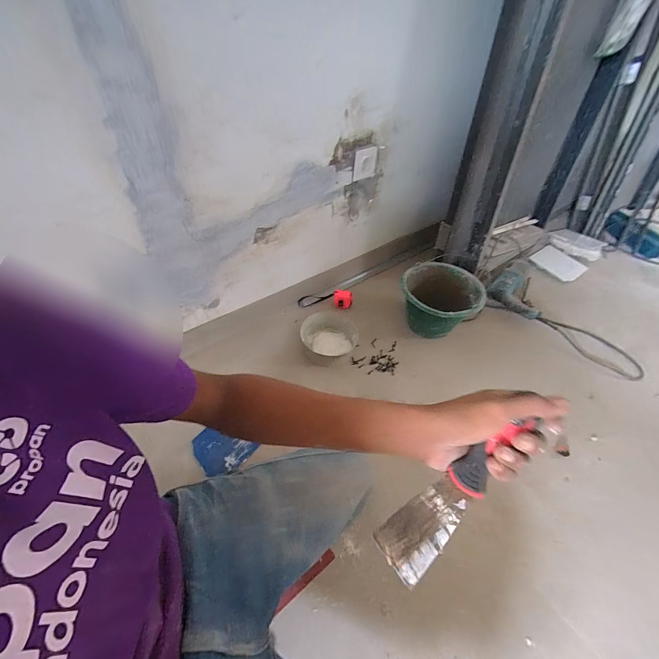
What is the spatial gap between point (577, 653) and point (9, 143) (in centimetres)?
133.7

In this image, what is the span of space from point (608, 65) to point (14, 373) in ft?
5.950

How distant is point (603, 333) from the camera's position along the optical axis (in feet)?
3.737

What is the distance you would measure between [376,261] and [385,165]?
0.424 m

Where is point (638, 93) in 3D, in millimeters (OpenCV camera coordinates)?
(1273, -974, 1250)

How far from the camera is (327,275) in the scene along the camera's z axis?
1.169 m

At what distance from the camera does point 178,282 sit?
78.1 centimetres

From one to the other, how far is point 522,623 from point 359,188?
45.37 inches

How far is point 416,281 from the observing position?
1.101 metres

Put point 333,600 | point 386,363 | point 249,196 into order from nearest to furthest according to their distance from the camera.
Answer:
1. point 333,600
2. point 249,196
3. point 386,363

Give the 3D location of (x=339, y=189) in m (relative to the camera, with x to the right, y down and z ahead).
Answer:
(0.031, -0.440, 0.952)

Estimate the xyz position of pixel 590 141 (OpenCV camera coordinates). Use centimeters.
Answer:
(117.4, -84.6, 136.2)

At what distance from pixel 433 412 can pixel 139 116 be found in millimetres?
667

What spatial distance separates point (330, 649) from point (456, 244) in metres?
1.221

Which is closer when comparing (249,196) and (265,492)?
(265,492)

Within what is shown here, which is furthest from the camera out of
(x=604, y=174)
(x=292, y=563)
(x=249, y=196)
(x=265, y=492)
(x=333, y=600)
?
(x=604, y=174)

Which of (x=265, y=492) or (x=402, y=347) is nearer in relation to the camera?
(x=265, y=492)

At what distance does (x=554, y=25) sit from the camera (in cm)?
74.8

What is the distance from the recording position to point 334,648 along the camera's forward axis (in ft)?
1.853

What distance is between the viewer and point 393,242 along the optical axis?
133.6 cm

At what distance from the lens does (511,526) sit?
708 millimetres

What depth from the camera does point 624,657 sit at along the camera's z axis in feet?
1.884

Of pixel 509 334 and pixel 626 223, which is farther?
pixel 626 223
